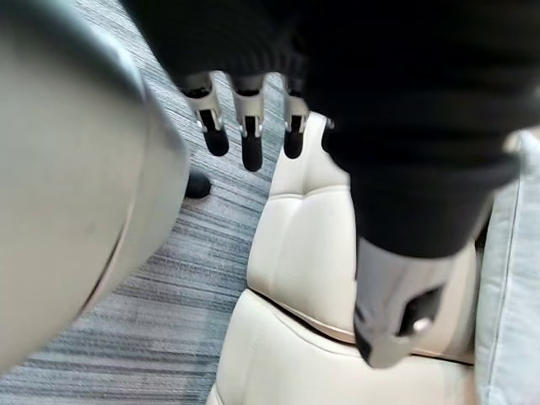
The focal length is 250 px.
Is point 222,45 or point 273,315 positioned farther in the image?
point 273,315

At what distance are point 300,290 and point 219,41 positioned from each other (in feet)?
1.116

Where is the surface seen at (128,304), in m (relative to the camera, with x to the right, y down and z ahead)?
(-0.298, 0.188, 0.513)

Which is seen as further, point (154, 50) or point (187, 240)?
point (187, 240)

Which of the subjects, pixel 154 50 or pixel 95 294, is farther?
pixel 95 294

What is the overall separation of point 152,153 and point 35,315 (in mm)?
86

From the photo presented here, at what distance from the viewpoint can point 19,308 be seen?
9.1cm

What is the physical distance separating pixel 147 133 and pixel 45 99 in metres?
0.050

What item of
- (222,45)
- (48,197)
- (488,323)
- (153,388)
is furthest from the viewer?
(153,388)

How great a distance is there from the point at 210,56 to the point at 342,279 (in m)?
0.303

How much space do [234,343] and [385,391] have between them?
26.9 centimetres

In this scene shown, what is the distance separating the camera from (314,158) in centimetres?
46.3

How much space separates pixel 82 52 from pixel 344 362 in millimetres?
349

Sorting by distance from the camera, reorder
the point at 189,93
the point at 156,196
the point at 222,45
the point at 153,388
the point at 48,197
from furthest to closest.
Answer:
the point at 153,388, the point at 156,196, the point at 189,93, the point at 48,197, the point at 222,45

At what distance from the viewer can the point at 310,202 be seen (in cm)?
41.8

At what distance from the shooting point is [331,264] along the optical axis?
339mm

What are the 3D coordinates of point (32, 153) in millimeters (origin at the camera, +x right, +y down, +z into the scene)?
(-77, -18, 80)

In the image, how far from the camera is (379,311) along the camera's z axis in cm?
7.7

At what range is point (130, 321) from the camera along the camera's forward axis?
514 mm

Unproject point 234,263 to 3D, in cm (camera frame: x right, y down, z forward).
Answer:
(-10.3, 13.1, 62.5)

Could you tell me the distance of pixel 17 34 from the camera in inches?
2.76

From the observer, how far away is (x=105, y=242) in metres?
0.120

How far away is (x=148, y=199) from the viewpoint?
14.7 cm
